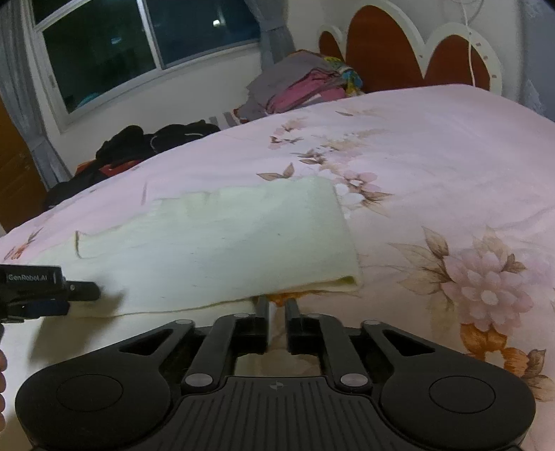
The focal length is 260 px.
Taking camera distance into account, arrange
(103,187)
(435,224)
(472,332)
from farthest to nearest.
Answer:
1. (103,187)
2. (435,224)
3. (472,332)

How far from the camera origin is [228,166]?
37.3 centimetres

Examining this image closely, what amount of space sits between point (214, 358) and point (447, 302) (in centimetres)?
16.6

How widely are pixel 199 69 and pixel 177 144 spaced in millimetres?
848

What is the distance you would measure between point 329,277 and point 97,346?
0.679 feet

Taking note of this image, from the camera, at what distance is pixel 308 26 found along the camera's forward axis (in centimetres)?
150.9

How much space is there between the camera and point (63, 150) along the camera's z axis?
1465 millimetres

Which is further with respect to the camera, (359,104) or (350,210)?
(359,104)

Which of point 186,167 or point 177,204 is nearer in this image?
point 177,204

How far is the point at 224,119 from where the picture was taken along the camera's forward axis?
158.1 cm

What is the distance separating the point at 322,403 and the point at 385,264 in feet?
0.54

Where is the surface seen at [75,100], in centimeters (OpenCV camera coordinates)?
(-149.5, -96.0, 137.5)

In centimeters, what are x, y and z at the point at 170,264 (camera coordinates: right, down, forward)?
(-10.1, 3.6, 23.2)

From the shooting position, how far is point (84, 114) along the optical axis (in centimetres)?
143.0

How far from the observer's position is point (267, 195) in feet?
0.98

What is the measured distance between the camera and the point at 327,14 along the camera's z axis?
139.5 centimetres

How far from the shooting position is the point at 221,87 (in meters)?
1.67

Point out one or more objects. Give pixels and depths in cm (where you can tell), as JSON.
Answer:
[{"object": "sweater", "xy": [224, 250], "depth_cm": 23.4}, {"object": "window", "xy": [135, 41]}]
